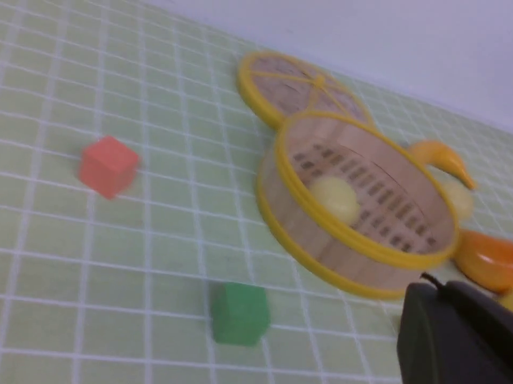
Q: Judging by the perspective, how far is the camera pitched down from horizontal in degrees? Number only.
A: 37
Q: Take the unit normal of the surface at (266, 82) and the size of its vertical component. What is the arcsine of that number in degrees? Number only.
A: 74
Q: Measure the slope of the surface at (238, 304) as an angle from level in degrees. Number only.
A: 4
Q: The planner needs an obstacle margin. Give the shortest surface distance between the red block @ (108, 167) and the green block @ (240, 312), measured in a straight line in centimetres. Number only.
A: 13
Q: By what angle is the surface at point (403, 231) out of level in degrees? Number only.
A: 2
